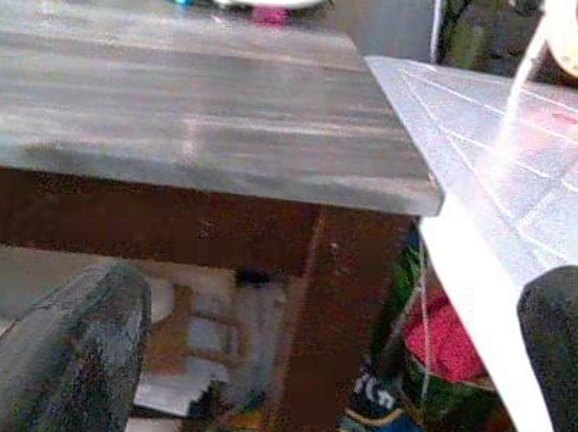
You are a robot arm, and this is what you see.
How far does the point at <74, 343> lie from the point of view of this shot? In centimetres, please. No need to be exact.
About 7 centimetres
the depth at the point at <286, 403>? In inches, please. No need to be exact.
About 18 inches
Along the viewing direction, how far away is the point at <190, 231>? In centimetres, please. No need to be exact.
About 36 centimetres
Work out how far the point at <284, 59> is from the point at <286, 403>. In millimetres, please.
About 305 millimetres
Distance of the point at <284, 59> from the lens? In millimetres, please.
About 539 millimetres
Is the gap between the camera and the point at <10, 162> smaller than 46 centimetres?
Yep
